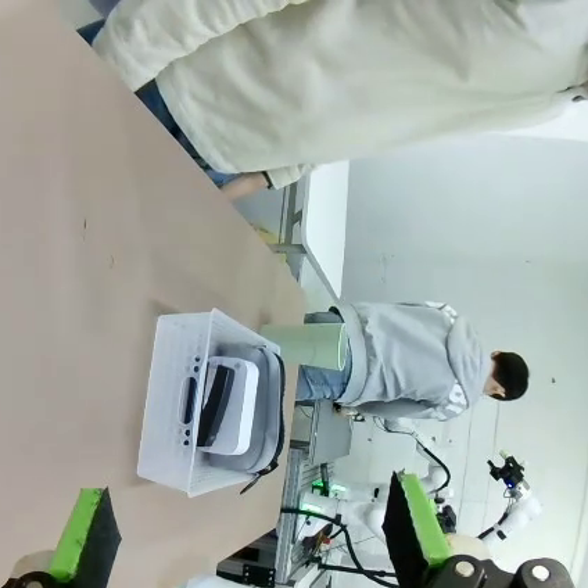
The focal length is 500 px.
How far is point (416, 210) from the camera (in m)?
3.287
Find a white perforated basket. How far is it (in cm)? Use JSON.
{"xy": [189, 339], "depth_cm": 57.4}
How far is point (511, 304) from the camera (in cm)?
331.5
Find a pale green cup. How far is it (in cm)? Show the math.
Pixel: (318, 346)
Edges: (303, 325), (303, 364)
Apparent size = 364 − 325 = 39 px
True size ≈ 7.3 cm
Depth = focal length × true size / apparent size = 500 × 7.3 / 39 = 93.6 cm
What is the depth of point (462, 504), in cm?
315.5
